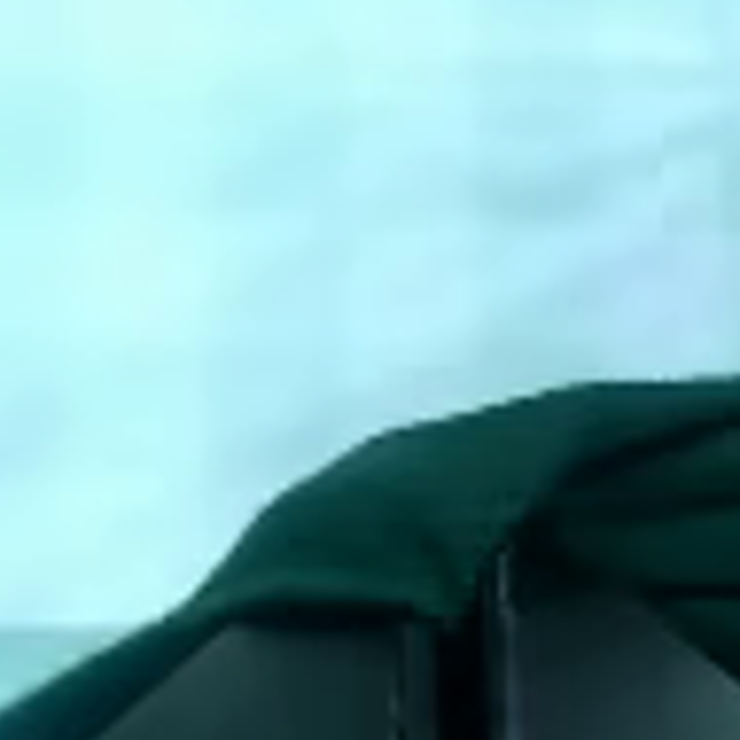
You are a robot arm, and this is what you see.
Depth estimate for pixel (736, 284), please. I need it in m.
It's about 0.548 metres away.
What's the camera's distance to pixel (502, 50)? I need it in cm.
56.0 centimetres or so.
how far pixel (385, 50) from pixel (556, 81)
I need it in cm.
The distance is about 5.3 centimetres.
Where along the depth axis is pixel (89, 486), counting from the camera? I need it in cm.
Estimated at 50.2 centimetres.
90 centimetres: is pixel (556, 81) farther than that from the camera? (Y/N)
N
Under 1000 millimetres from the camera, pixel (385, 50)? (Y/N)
Y
